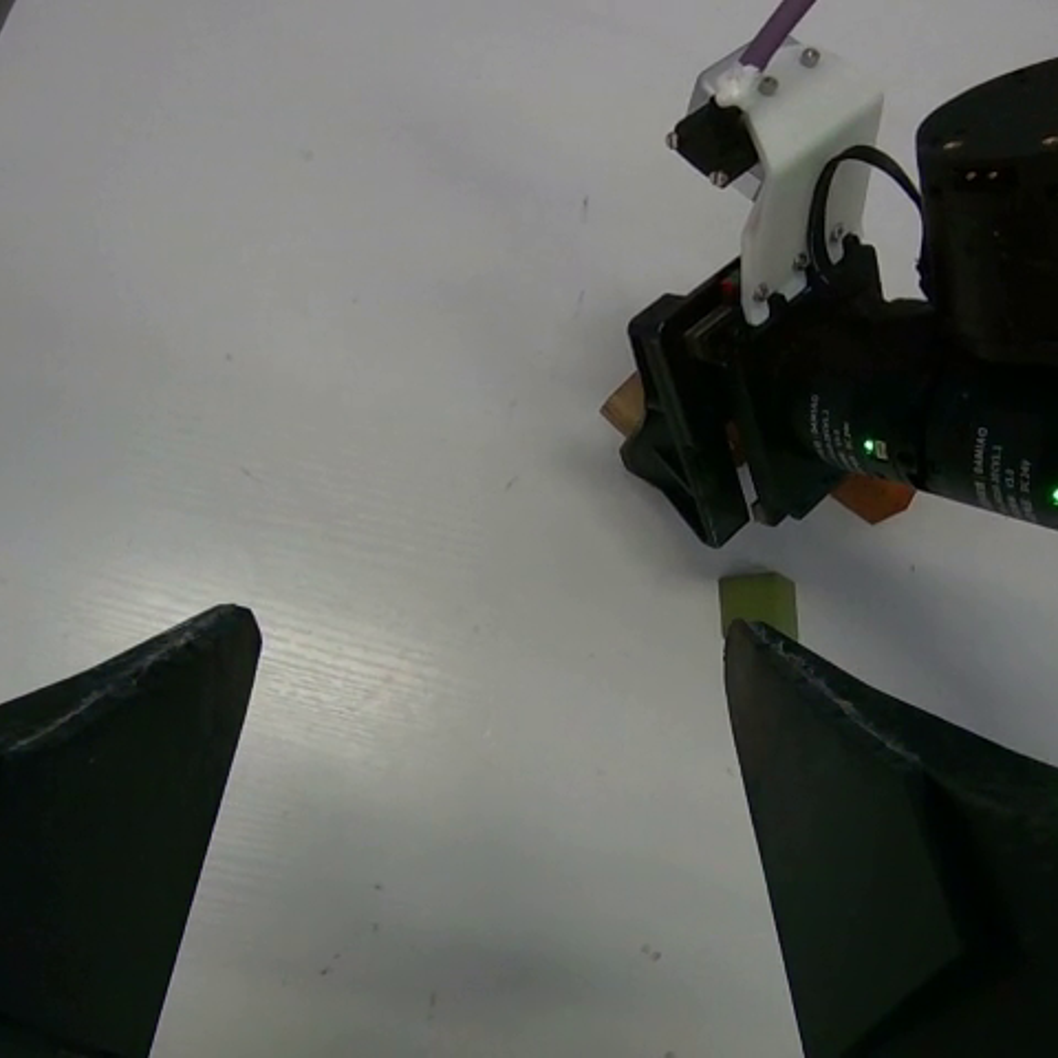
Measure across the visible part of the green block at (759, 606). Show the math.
Real size ≈ 3.4 cm
Edge pixels: (721, 606), (794, 606)
Size in pixels = 794 - 721 = 73 px
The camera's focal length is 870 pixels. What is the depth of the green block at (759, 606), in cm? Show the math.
Distance from the camera = focal length × real size / size in pixels = 870 × 3.4 / 73 = 40.5 cm
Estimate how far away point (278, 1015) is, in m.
0.33
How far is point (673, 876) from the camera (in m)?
0.37
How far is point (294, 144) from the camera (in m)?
0.42
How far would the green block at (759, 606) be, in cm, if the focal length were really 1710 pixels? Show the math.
Distance from the camera = focal length × real size / size in pixels = 1710 × 3.4 / 73 = 79.6 cm
